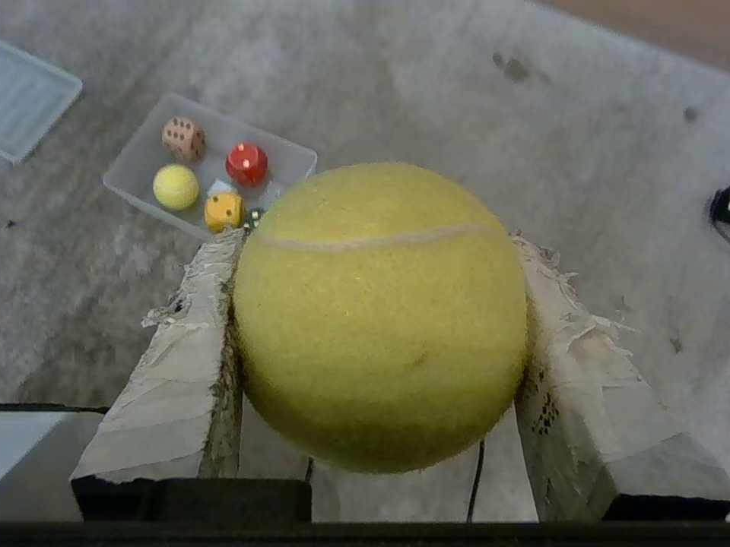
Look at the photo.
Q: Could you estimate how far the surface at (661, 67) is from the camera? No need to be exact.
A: Roughly 34 inches.
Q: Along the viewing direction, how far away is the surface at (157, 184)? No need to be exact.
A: Roughly 27 inches.
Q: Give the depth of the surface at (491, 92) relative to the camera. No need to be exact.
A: Roughly 33 inches.
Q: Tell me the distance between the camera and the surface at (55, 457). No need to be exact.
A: Roughly 15 inches.
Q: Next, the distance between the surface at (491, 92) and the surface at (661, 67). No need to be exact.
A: Roughly 12 inches.
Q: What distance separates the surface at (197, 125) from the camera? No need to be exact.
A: Roughly 29 inches.
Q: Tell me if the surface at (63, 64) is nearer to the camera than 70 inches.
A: Yes.
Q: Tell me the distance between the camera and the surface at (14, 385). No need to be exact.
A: Roughly 26 inches.
